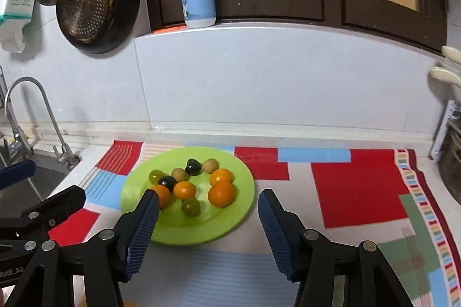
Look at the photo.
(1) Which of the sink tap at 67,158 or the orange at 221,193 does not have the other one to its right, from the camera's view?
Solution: the orange
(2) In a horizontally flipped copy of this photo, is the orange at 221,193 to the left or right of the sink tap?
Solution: left
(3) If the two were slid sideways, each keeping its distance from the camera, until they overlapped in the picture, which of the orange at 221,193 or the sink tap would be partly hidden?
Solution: the sink tap
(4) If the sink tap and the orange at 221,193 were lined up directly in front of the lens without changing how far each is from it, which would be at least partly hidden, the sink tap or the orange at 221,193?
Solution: the sink tap
